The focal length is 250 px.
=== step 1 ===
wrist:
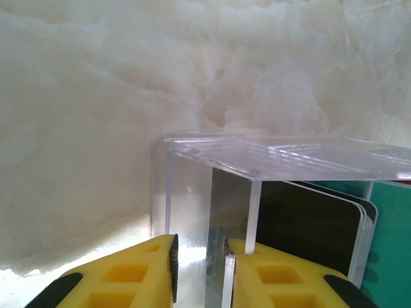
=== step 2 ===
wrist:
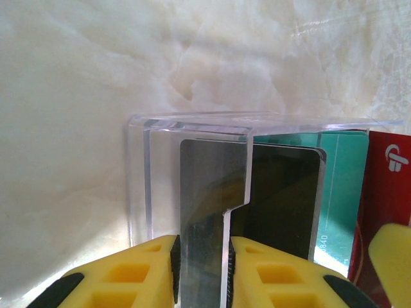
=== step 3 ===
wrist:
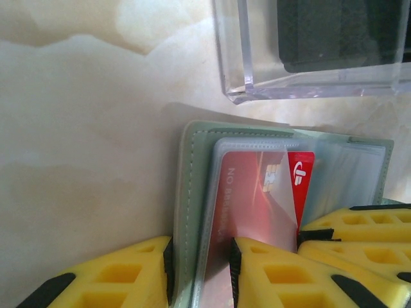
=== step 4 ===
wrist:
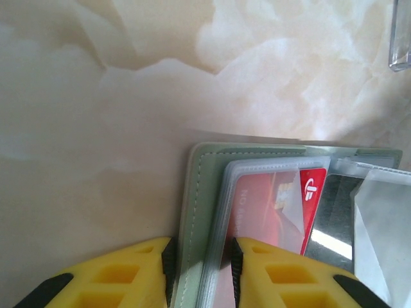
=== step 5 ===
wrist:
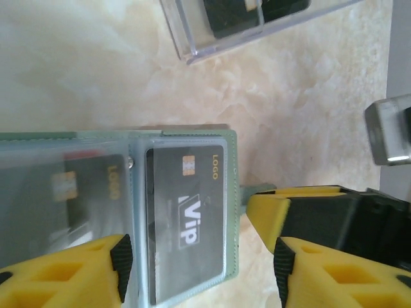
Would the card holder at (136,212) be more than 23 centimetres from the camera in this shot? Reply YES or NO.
NO

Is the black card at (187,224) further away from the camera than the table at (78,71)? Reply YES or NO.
YES

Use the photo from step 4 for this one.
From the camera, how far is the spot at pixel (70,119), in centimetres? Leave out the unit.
6.4

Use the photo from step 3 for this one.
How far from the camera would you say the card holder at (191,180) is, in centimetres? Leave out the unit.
8.4

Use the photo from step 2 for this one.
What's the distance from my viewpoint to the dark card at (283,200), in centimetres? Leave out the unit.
9.2

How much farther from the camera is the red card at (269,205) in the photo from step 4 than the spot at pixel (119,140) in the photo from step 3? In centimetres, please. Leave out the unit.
2.7

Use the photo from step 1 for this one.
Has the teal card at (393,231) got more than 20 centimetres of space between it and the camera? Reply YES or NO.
NO

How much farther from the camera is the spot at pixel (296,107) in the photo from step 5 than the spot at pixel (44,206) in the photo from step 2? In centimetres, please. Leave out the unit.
15.6

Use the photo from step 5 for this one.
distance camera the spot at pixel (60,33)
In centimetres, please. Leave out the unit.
10.5

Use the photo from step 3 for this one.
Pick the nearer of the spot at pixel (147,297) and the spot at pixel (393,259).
spot at pixel (147,297)

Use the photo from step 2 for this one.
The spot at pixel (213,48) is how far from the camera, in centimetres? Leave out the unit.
11.9

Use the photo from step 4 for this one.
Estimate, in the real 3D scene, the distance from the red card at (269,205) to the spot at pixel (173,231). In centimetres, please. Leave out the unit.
4.0

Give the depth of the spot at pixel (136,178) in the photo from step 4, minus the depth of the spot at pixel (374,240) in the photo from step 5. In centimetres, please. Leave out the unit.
-6.0

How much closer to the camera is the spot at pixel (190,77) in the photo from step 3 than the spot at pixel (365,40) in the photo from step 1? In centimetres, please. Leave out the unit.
7.2

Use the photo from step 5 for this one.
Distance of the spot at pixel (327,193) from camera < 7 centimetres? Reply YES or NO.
NO

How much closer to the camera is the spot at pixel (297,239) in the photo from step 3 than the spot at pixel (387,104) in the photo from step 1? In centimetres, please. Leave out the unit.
7.1

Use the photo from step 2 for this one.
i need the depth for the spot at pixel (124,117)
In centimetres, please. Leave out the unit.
9.6

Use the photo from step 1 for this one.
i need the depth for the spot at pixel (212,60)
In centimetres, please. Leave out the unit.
10.3

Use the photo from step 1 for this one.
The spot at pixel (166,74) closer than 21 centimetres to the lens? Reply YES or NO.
YES

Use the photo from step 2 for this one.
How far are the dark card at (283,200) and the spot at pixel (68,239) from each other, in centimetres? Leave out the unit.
7.9

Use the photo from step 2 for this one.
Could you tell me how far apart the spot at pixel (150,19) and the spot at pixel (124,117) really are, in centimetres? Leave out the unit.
3.9

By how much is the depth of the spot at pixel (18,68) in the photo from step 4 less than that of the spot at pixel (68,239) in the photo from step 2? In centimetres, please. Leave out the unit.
3.4

